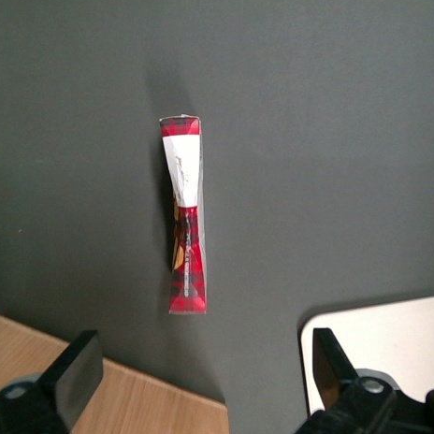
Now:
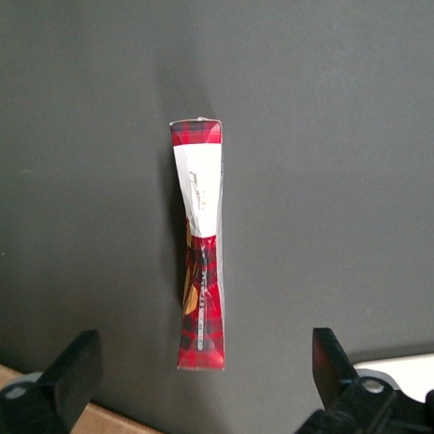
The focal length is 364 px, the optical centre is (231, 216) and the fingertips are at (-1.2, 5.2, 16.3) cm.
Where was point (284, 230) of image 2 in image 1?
[254, 205]
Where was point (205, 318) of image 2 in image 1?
[190, 270]
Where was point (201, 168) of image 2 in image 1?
[184, 154]
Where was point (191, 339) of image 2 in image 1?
[179, 288]
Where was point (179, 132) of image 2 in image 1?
[166, 126]
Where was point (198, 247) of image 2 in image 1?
[183, 214]
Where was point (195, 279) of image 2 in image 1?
[181, 241]
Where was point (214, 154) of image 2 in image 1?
[194, 143]
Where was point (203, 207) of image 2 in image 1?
[186, 183]
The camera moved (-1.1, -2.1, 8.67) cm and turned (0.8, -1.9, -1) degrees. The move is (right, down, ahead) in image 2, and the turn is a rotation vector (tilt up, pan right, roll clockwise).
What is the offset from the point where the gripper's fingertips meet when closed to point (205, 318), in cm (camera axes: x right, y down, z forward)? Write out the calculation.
In image 1: (190, 270)
Lens distortion: small
With the camera's turn undone = (190, 270) rotated by (-0.8, 1.9, 1) degrees = (201, 274)
Parallax in y = 274 - 318 = -44 px
Pixels from centre = 274 - 216 = 58 px
Depth = (focal length * move down - pixels from centre * move ahead) / parallax = (364 * (-2.1) - 58 * 8.67) / (-44) = (-764.4 - 502.86) / (-44) = -1267.26 / (-44) = 28.8 cm
Right of the camera = (x - centre x) * depth / focal length = (205 - 231) * 28.8 / 364 = -2.1 cm
Down from the camera = (y - centre y) * depth / focal length = (318 - 216) * 28.8 / 364 = 8.1 cm
Offset = (right, down, depth) - fingertips = (-2.1, 8.1, 28.8) - (-1.2, 5.2, 16.3) = (-0.9, 2.9, 12.5) cm
Would closing now pinch that exact spot? no
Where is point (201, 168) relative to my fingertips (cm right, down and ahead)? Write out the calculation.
In image 1: (184, 154)
Lens distortion: small
With the camera's turn undone = (184, 154) rotated by (-0.8, 1.9, 1) degrees = (197, 159)
Parallax in y = 159 - 168 = -9 px, too small to triangulate
Depth by eye: about 28.1 cm
Right of the camera = (x - centre x) * depth / focal length = (201 - 231) * 28.1 / 364 = -2.3 cm
Down from the camera = (y - centre y) * depth / focal length = (168 - 216) * 28.1 / 364 = -3.7 cm
Offset = (right, down, depth) - fingertips = (-2.3, -3.7, 28.1) - (-1.2, 5.2, 16.3) = (-1.1, -8.9, 11.8) cm
Would closing now pinch that exact spot? no
